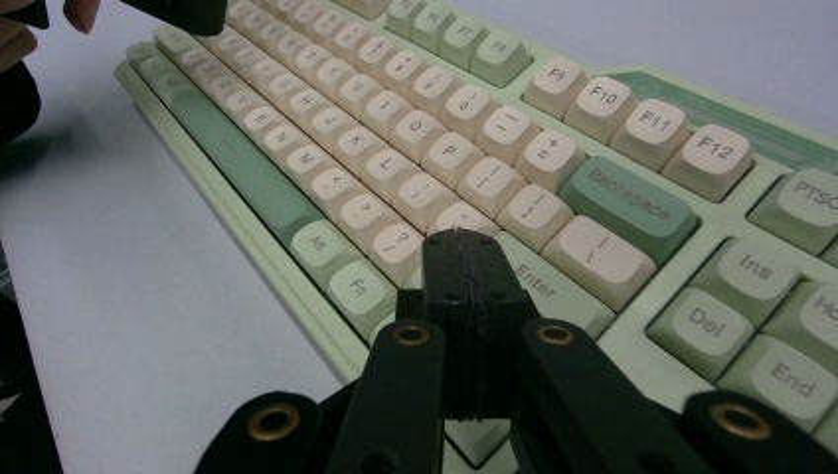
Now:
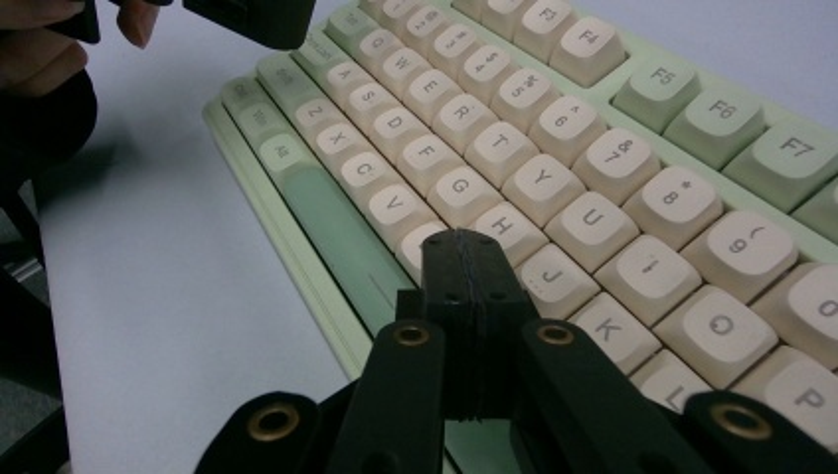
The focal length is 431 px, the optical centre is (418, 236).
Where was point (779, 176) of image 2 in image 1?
[456, 47]
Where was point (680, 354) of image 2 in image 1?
[398, 148]
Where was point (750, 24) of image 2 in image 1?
out of view
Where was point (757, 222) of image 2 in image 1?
[439, 71]
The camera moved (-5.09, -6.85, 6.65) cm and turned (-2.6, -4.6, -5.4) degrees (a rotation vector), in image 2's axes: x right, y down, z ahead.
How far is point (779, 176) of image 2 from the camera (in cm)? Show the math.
Match in image 1: (456, 47)
Lens distortion: small
Corrected for the turn = (456, 47) rotated by (2.6, 4.6, 5.4) degrees = (512, 27)
Parallax in x = 512 - 779 = -267 px
Pixels from centre = 512 - 418 = 94 px
Depth = (focal length * move right - pixels from centre * move ahead) / parallax = (431 * (-5.09) - 94 * 6.65) / (-267) = (-2193.79 - 625.1) / (-267) = -2818.89 / (-267) = 10.6 cm
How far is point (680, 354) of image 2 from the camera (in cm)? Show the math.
Match in image 1: (398, 148)
Lens distortion: small
Corrected for the turn = (398, 148) rotated by (2.6, 4.6, 5.4) degrees = (442, 128)
Parallax in x = 442 - 680 = -238 px
Pixels from centre = 442 - 418 = 24 px
Depth = (focal length * move right - pixels from centre * move ahead) / parallax = (431 * (-5.09) - 24 * 6.65) / (-238) = (-2193.79 - 159.6) / (-238) = -2353.39 / (-238) = 9.9 cm
